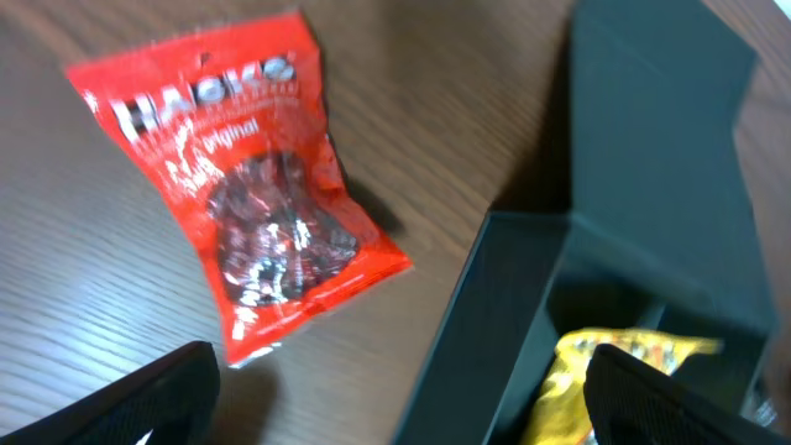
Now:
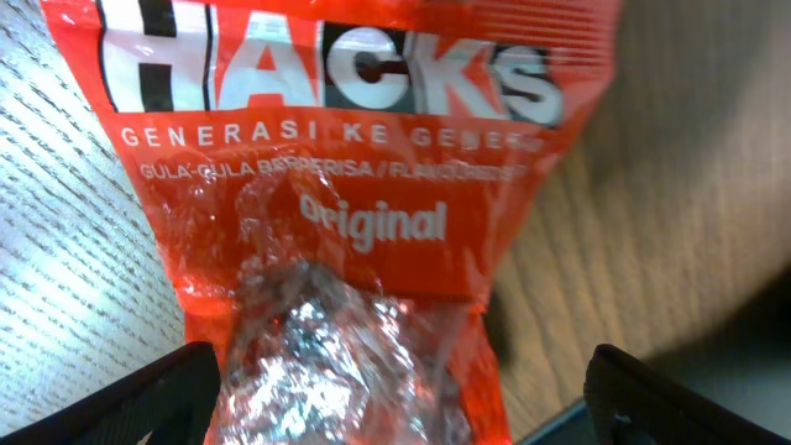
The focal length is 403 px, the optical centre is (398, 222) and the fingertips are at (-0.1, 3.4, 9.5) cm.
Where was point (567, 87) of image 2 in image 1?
[297, 63]
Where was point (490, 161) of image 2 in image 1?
[266, 98]
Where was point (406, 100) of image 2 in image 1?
[223, 94]
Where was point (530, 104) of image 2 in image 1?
[279, 74]
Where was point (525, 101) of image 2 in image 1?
[277, 74]
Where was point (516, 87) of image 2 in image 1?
[271, 71]
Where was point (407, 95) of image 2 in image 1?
[222, 92]
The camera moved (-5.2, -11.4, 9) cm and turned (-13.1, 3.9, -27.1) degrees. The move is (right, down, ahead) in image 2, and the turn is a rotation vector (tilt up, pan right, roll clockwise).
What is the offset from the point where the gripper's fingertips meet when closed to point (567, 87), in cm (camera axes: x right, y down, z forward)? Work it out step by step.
In image 1: (297, 63)
Lens distortion: small
Without the rotation = (297, 63) rotated by (13.1, -3.9, 27.1) degrees = (373, -99)
Disparity in x = 373 - 567 = -194 px
Pixels from centre = 373 - 398 = -25 px
Depth = (focal length * move right - pixels from centre * move ahead) / disparity = (403 * (-5.2) - (-25) * 9) / (-194) = (-2095.6 - (-225)) / (-194) = -1870.6 / (-194) = 9.6 cm
Right of the camera = (x - centre x) * depth / focal length = (567 - 398) * 9.6 / 403 = 4.0 cm
Down from the camera = (y - centre y) * depth / focal length = (87 - 222) * 9.6 / 403 = -3.2 cm
Offset = (right, down, depth) - fingertips = (4.0, -3.2, 9.6) - (-0.1, 3.4, 9.5) = (4.1, -6.6, 0.1) cm
Between the fingers? no
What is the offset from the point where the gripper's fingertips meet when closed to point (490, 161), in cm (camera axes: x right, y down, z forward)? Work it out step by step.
In image 1: (266, 98)
Lens distortion: small
Without the rotation = (266, 98) rotated by (13.1, -3.9, 27.1) degrees = (323, -76)
Disparity in y = -76 - 161 = -237 px
Pixels from centre = -76 - 222 = -298 px
Depth = (focal length * move down - pixels from centre * move ahead) / disparity = (403 * (-11.4) - (-298) * 9) / (-237) = (-4594.2 - (-2682)) / (-237) = -1912.2 / (-237) = 8.1 cm
Right of the camera = (x - centre x) * depth / focal length = (490 - 398) * 8.1 / 403 = 1.8 cm
Down from the camera = (y - centre y) * depth / focal length = (161 - 222) * 8.1 / 403 = -1.2 cm
Offset = (right, down, depth) - fingertips = (1.8, -1.2, 8.1) - (-0.1, 3.4, 9.5) = (1.9, -4.6, -1.4) cm
Between the fingers? no
